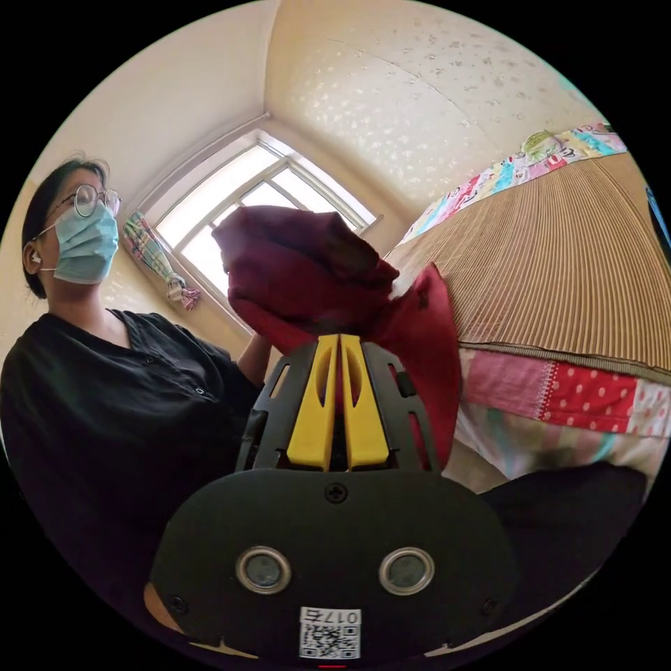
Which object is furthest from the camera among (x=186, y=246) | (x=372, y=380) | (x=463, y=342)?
(x=186, y=246)

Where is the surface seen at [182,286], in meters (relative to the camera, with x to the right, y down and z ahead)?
(-1.471, -0.537, 1.491)

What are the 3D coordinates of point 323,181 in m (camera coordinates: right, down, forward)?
(-0.145, -1.967, 1.914)

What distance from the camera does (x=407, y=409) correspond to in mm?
74

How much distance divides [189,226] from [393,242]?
248.4 centimetres

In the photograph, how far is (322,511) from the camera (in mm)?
39

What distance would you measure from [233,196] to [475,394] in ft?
9.414

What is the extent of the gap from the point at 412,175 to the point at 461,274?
1849 mm

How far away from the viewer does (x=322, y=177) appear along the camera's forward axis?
73.78 inches

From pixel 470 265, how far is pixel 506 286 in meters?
0.183

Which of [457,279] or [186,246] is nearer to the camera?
[457,279]

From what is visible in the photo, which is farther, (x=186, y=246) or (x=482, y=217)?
(x=186, y=246)

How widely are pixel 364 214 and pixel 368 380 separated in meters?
2.452

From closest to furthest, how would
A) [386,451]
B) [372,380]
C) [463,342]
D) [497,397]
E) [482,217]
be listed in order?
[386,451]
[372,380]
[497,397]
[463,342]
[482,217]

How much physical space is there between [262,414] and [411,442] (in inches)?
2.30

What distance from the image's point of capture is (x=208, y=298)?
1737mm

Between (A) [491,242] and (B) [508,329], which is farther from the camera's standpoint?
(A) [491,242]

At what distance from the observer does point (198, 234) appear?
1.795 metres

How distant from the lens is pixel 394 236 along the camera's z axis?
1.957 metres

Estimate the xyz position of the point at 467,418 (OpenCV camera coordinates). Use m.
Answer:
(0.188, 0.108, 0.226)

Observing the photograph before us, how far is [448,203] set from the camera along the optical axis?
110.5 cm

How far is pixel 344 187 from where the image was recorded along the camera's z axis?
1.842 metres

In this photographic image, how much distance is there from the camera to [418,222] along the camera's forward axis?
145.3 centimetres
